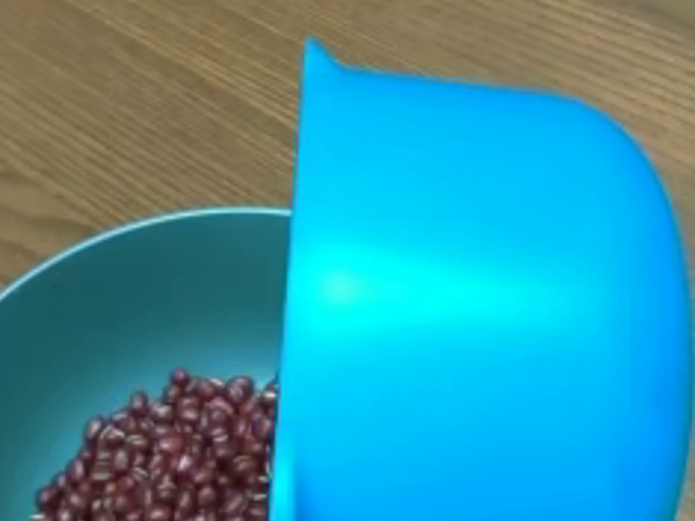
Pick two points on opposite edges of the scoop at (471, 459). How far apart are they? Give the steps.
Real span ≈ 4.2 cm
Edges: (275, 446), (682, 473)
Span in the image = √((682 - 275)² + (473 - 446)²) = 408 px
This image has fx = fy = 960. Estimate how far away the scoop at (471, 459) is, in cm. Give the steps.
Distance = focal length · real span / span in the image = 960 · 4.2 / 408 = 9.9 cm
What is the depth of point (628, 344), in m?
0.10
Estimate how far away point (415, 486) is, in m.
0.09
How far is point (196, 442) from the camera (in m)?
0.28
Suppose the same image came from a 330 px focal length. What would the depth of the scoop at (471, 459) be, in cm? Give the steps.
Distance = focal length · real span / span in the image = 330 · 4.2 / 408 = 3.4 cm
